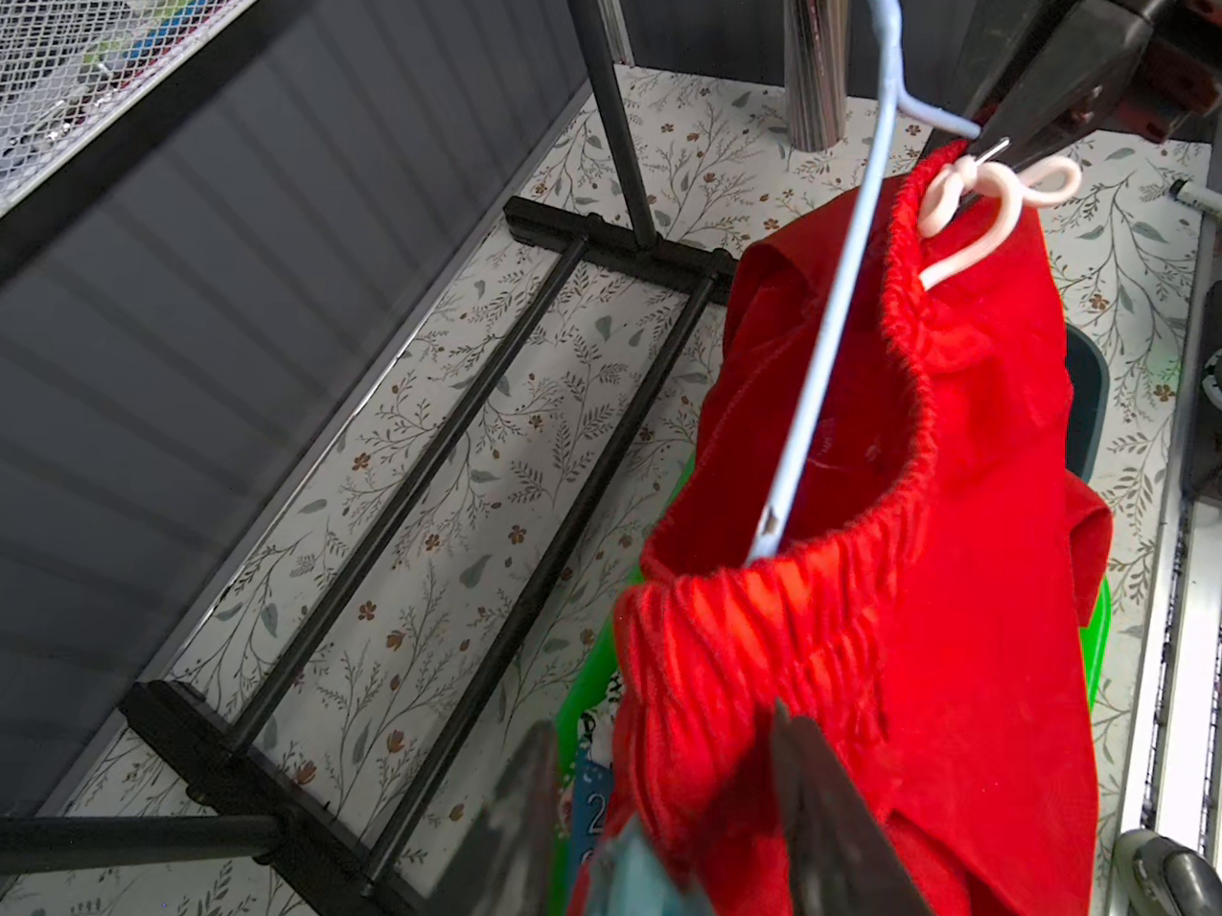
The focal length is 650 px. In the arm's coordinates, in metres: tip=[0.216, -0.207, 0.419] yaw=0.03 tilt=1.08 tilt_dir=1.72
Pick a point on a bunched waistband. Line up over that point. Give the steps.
Bunched waistband: at (742, 637)
Where the gripper would land: (666, 749)
Offset right in the image ≈ 0.013 m
Offset up in the image ≈ 0.012 m
Image right, in the arm's axes = (cos(yaw), sin(yaw)) = (cos(0.03), sin(0.03)) = (1.000, 0.030)
Image up, in the arm's axes = (-sin(yaw), cos(yaw)) = (-0.030, 1.000)
Move = offset right × image right + offset up × image up = 0.013 × (1.000, 0.030) + 0.012 × (-0.030, 1.000) = (0.013, 0.012) m
Target = tip + move = (0.216, -0.207) + (0.013, 0.012) = (0.229, -0.195) m
Length of the move = √(0.013² + 0.012²) = 0.018 m
Already lined up (within 0.02 m)? 0.018 < 0.02, so yes
